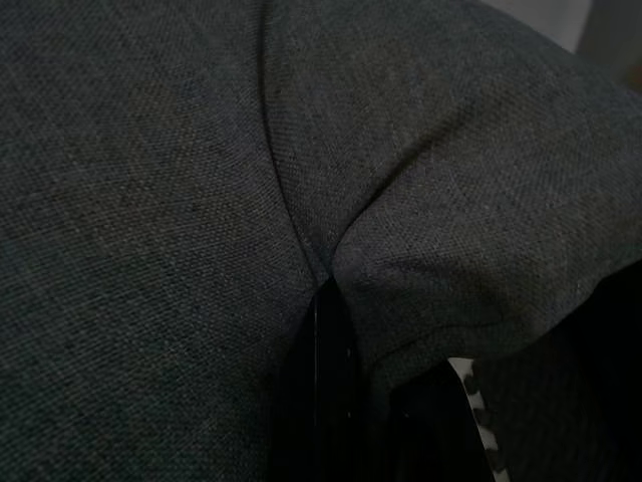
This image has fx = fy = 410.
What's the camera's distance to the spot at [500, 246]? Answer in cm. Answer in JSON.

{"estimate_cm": 6.5}

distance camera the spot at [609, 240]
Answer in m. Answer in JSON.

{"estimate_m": 0.067}

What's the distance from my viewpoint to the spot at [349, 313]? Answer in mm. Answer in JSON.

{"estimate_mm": 84}

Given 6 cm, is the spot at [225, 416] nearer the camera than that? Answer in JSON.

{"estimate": false}

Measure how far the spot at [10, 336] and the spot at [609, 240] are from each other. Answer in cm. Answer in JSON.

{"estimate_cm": 9.6}

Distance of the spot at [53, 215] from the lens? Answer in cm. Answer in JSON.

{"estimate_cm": 6.8}

